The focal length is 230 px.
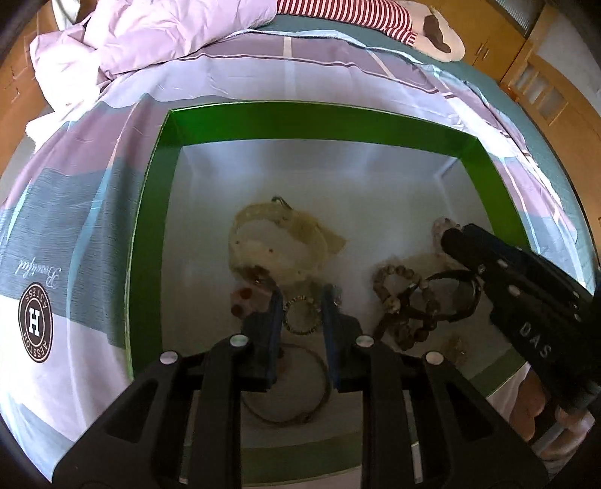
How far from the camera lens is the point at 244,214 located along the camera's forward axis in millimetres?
144

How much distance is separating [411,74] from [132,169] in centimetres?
53.3

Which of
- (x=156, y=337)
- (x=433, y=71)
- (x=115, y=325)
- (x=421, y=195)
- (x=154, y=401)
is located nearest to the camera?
(x=154, y=401)

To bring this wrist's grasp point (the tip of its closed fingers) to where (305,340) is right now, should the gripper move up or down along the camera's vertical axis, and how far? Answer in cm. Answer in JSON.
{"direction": "down", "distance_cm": 3.2}

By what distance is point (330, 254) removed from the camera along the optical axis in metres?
0.170

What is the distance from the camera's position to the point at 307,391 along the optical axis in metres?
0.129

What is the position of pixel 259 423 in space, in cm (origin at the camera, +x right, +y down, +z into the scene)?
(-2.7, 12.2, 11.5)

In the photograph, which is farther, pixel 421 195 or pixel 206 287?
pixel 421 195

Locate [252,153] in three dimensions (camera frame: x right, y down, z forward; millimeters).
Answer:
(-37, -66, 168)

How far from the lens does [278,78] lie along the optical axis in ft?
0.881

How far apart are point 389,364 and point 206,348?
117mm

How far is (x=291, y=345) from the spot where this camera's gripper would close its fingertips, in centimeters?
3.7

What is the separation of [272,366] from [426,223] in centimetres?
19.0

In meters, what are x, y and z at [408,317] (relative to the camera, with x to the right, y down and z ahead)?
(0.075, 0.054, 0.141)

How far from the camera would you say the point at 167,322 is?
0.112 m

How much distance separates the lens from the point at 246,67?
0.275m

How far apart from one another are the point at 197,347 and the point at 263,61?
0.392 meters

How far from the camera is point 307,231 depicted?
0.511 feet

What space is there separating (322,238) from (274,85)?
9.23 inches

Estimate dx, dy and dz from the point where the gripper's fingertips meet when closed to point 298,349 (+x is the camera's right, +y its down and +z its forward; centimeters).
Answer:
(-0.1, 3.8, 1.0)

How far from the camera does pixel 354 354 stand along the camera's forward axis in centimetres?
7.4

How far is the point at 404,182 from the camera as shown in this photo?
0.698 feet

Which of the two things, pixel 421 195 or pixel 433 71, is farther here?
pixel 433 71

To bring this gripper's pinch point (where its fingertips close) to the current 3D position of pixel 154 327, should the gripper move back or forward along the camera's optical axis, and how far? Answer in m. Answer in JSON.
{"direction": "back", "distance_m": 0.039}

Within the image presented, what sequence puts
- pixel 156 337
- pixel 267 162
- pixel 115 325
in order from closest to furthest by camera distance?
1. pixel 156 337
2. pixel 115 325
3. pixel 267 162

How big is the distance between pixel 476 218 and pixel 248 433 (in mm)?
274

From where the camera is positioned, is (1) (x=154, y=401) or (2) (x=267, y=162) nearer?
(1) (x=154, y=401)
